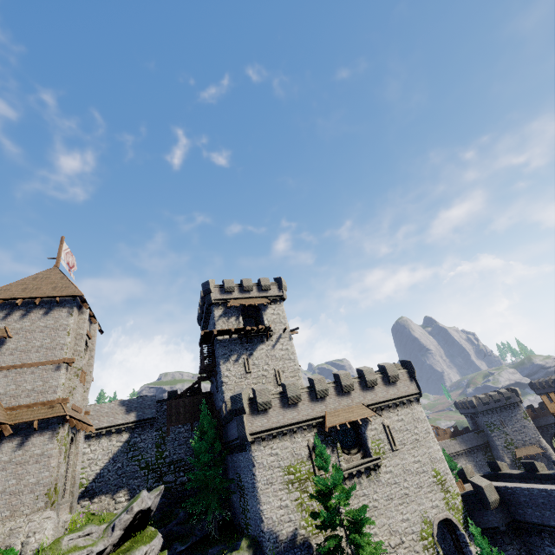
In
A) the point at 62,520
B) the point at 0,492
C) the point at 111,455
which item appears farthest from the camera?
the point at 111,455

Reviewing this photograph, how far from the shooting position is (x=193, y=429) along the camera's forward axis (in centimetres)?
3447

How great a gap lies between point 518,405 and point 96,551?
83.7 meters

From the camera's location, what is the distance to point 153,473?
31.1 metres

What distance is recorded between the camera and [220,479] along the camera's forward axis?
27812 mm

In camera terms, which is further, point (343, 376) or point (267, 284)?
point (267, 284)

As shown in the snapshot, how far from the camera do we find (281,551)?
20.7 meters

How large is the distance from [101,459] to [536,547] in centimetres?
4261

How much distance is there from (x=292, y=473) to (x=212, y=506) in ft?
28.3

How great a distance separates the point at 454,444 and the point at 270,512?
62.7 metres

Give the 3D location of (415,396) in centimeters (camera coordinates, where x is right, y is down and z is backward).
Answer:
(1523, 1313, -3055)

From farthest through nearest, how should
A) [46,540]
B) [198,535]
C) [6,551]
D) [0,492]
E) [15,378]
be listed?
[198,535] → [15,378] → [0,492] → [46,540] → [6,551]

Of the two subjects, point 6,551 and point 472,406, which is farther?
point 472,406

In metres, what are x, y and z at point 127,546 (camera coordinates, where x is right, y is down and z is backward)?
(-10.71, 19.16, -19.75)

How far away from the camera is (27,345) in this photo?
66.4ft

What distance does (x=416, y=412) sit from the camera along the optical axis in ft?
98.2

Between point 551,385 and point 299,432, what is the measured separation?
253 ft

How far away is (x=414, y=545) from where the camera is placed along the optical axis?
23.1 m

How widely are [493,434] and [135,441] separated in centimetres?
7511

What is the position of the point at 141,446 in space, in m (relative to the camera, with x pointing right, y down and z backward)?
(-15.71, 19.53, -32.12)

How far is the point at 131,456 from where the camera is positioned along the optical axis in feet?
103

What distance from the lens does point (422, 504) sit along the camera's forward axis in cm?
2520
